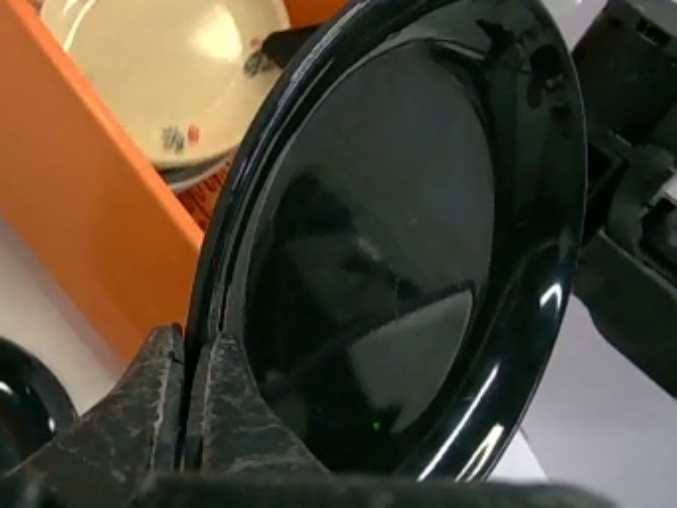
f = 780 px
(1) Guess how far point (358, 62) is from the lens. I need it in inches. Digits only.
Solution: 6.6
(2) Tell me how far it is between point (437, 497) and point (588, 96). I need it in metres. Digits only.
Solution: 0.347
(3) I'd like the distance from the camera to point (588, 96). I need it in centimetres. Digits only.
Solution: 35.6
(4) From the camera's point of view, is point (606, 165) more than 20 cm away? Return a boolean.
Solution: true
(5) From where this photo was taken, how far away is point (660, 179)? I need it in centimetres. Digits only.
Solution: 35.6
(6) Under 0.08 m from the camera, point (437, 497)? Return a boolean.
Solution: true
